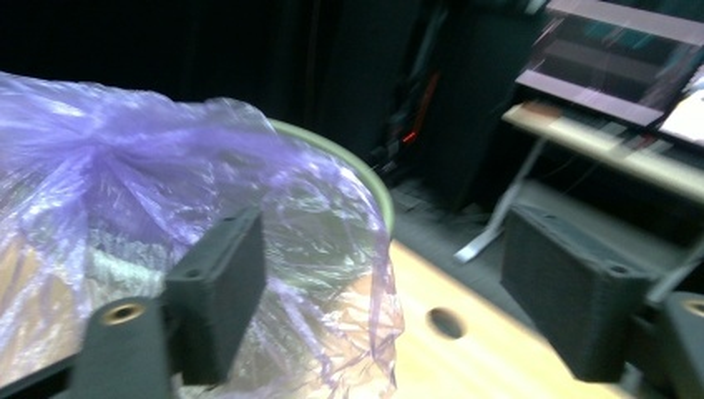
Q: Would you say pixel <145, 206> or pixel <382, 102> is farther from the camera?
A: pixel <382, 102>
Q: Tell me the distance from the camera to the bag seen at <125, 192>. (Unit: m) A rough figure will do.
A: 0.1 m
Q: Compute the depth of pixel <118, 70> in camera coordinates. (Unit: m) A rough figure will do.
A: 1.2 m
